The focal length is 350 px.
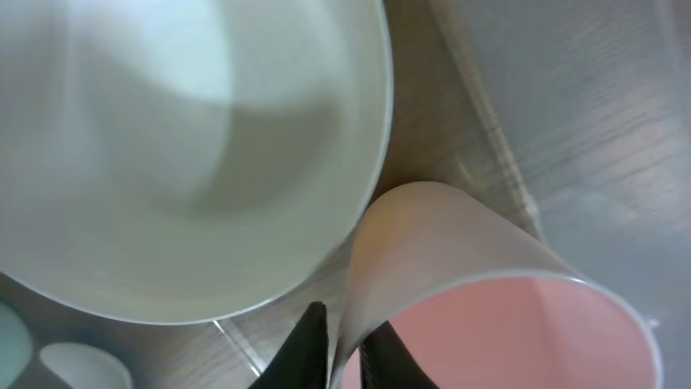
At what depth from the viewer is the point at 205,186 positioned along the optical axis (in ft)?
0.44

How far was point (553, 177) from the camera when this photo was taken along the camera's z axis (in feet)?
0.50

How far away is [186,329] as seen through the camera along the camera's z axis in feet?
0.61

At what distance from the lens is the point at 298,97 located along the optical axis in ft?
0.41

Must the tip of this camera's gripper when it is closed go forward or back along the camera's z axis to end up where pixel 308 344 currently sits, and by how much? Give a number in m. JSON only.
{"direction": "back", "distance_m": 0.026}

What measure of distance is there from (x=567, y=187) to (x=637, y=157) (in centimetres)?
3.0

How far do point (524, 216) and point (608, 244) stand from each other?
0.04 meters

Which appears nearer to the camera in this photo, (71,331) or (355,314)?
(355,314)

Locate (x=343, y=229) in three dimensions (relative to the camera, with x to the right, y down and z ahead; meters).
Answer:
(-0.001, 0.009, 0.090)

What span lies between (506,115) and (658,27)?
62 mm

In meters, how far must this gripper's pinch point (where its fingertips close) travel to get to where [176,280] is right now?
0.05

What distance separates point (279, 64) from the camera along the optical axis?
12.3 centimetres

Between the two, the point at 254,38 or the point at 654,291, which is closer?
the point at 254,38

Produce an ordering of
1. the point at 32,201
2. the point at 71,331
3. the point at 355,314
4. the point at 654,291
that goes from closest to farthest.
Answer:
the point at 355,314 → the point at 32,201 → the point at 654,291 → the point at 71,331

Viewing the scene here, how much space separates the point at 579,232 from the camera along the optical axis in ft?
0.53

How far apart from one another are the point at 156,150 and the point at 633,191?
0.20 m

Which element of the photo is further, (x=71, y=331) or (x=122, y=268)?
(x=71, y=331)

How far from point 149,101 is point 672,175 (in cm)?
21.6

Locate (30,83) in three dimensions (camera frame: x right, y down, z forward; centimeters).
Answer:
(-9.7, -3.4, 10.6)

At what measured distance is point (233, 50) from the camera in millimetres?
122

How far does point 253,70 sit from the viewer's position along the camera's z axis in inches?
4.90

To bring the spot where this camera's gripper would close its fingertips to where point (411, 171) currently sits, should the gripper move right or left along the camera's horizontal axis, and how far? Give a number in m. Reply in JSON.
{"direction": "right", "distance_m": 0.029}

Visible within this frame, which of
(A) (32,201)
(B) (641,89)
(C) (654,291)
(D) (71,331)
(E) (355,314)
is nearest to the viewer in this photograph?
(E) (355,314)

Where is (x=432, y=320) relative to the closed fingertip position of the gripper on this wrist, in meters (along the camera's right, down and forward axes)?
(0.037, 0.018, 0.051)

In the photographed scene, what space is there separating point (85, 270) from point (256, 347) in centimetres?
10.9

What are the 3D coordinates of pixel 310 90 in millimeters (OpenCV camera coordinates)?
(-13, -37, 124)

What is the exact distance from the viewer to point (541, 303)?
12.9cm
